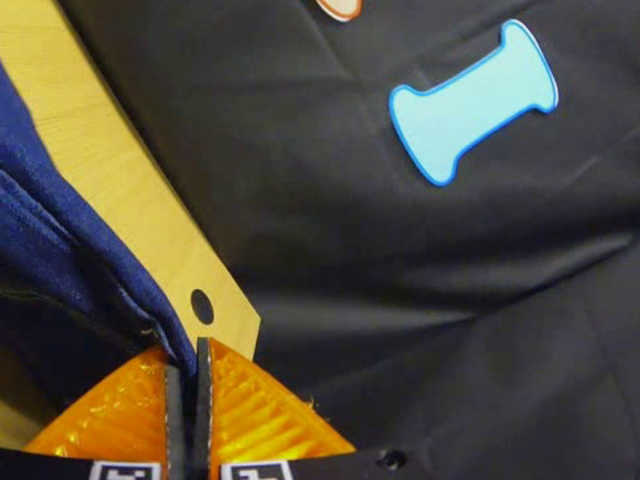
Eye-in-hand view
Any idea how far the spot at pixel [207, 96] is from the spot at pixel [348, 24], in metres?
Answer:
0.219 metres.
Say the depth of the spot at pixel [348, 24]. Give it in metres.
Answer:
0.486 metres.
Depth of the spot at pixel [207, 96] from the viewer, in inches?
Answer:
20.4 inches.
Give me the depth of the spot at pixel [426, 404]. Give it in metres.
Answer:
0.712 metres.
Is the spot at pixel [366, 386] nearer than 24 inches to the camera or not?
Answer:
No.
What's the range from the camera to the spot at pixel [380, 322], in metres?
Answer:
0.763 metres.
